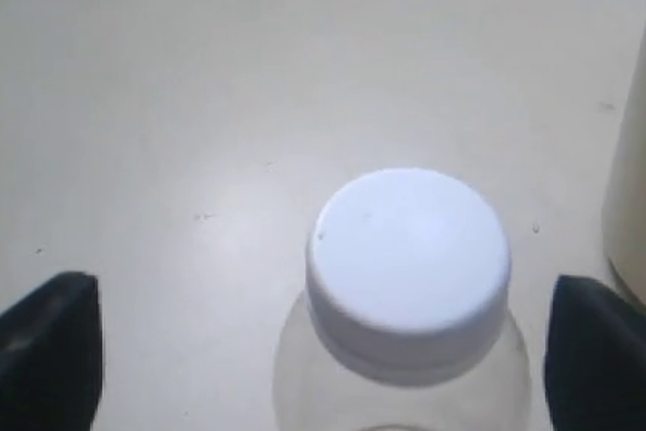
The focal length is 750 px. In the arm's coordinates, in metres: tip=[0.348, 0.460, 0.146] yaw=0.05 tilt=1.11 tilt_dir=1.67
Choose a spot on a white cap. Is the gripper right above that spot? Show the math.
White cap: at (410, 254)
Where the gripper would land: (339, 399)
Offset right in the image: about 0.015 m
Offset up in the image: about 0.015 m
Image right, in the arm's axes = (cos(yaw), sin(yaw)) = (cos(0.05), sin(0.05)) = (0.999, 0.050)
Image up, in the arm's axes = (-sin(yaw), cos(yaw)) = (-0.050, 0.999)
Move = offset right * image right + offset up * image up = 0.015 * (0.999, 0.050) + 0.015 * (-0.050, 0.999) = (0.014, 0.016) m
Target = tip + move = (0.348, 0.460) + (0.014, 0.016) = (0.362, 0.476) m
Distance to move = sqrt(0.014^2 + 0.016^2) = 0.021 m
Lined up (within 0.02 m)? 0.021 >= 0.02, so no
